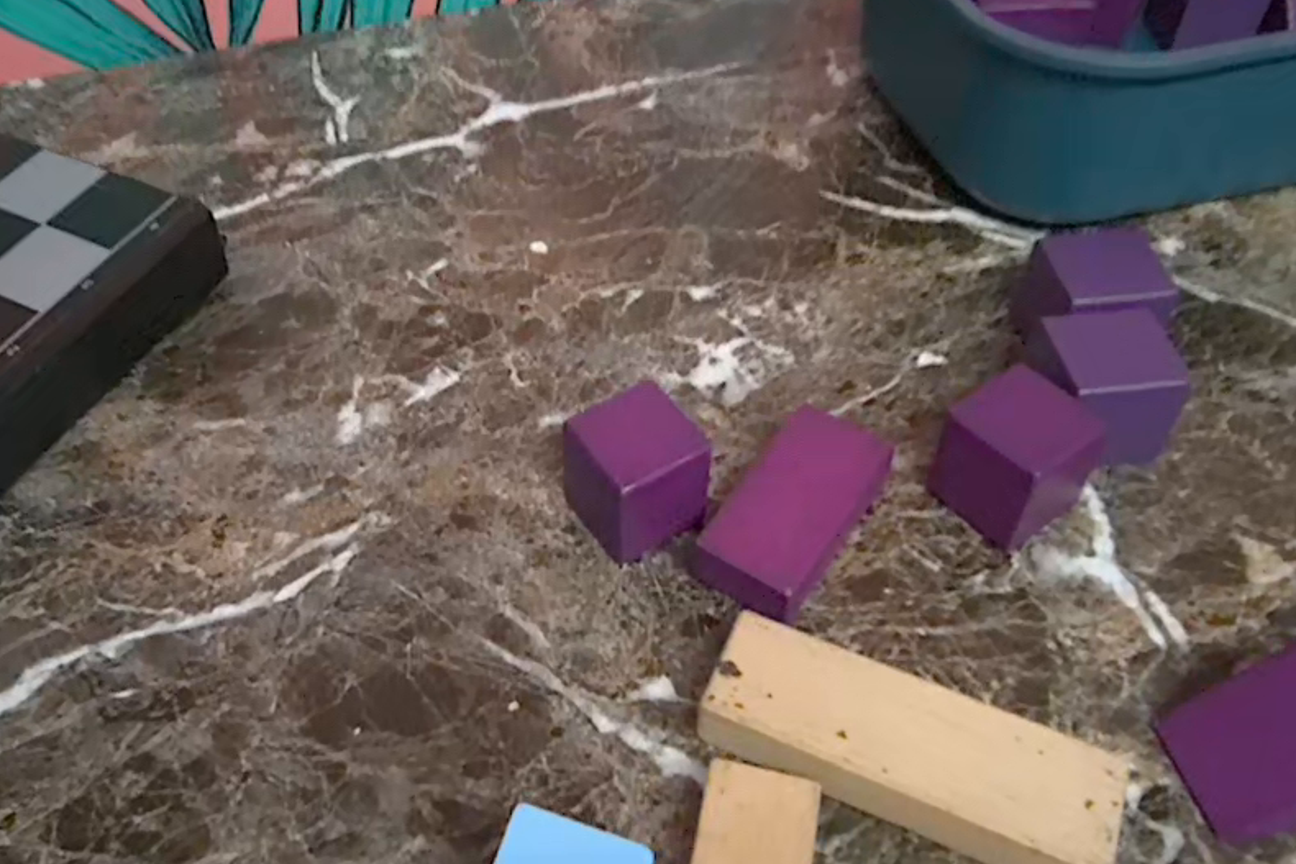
Hauling the purple cube @ [1024, 445] over to the purple brick @ [773, 540], which side of the purple cube @ [1024, 445] is the trailing side, left or right? right
Which side should I shove the purple cube @ [1024, 445] from, right or left, so it slides out of the frame across the closer side edge? left
